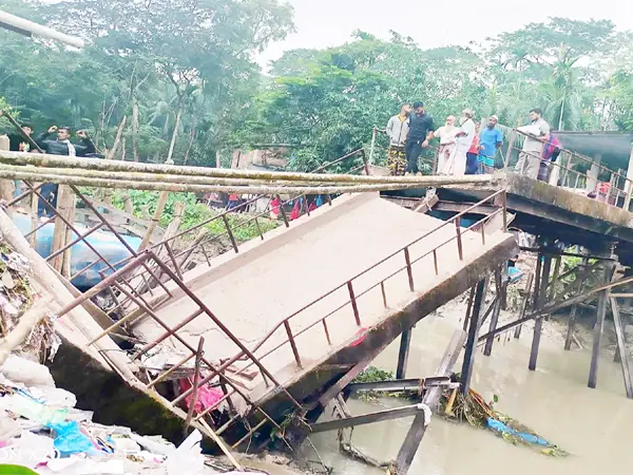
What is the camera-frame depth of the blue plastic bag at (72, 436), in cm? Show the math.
Edges: (54, 447), (96, 447)
Real size parallel to the image plane ≈ 20.0 cm
Size in pixels = 96 - 54 = 42 px
Focal length ≈ 570 px
Distance = focal length · real size / size in pixels = 570 · 20.0 / 42 = 271.4 cm
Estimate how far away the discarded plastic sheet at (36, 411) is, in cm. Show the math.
Edges: (11, 401), (65, 420)
Real size parallel to the image plane ≈ 27.6 cm
Size in pixels = √((65 - 11)² + (420 - 401)²) = 57 px
Distance = focal length · real size / size in pixels = 570 · 27.6 / 57 = 276.0 cm
